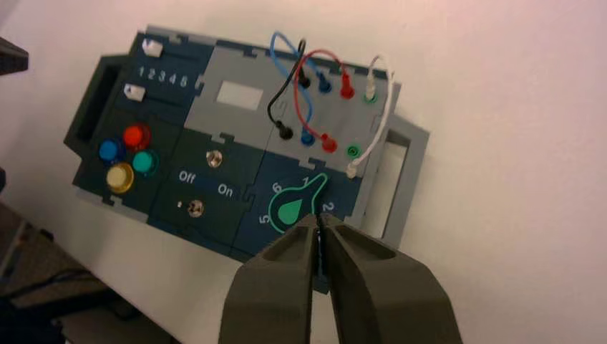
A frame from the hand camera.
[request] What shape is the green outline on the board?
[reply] It is shaped like a teardrop.
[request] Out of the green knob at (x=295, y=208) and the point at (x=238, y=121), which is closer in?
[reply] the green knob at (x=295, y=208)
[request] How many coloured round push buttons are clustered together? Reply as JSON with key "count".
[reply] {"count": 4}
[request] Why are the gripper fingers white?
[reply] They're dark, not white.
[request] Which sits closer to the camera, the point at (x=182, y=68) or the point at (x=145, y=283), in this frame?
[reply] the point at (x=182, y=68)
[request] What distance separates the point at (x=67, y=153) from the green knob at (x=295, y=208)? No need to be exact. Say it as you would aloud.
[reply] forty-one centimetres
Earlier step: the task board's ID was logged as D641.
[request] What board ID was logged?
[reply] D641
